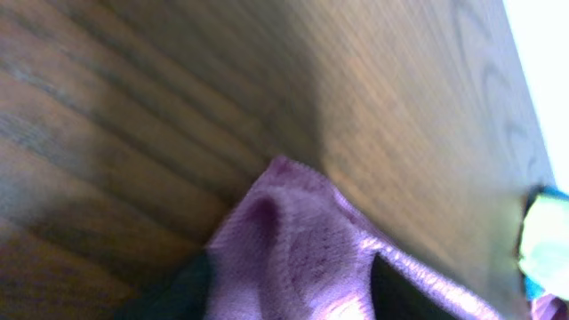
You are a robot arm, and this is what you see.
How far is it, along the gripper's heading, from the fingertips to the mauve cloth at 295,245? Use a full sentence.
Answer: Along the tool axis, the mauve cloth at 295,245 sits beyond the tool tip by 13 millimetres.
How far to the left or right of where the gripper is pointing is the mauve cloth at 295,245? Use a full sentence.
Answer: The horizontal offset in the image from the tool tip to the mauve cloth at 295,245 is 4 millimetres to the right.
